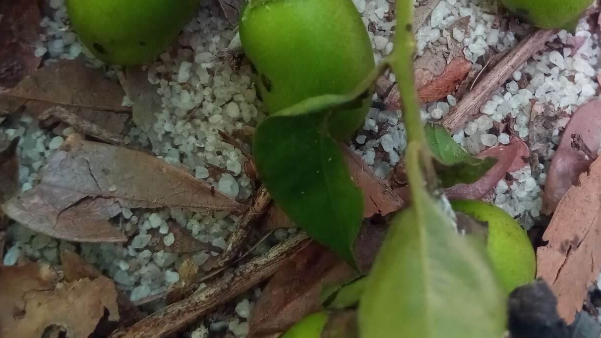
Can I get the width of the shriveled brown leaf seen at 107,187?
0.017 m
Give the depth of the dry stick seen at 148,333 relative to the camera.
0.169 m
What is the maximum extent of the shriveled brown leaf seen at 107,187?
0.040 m
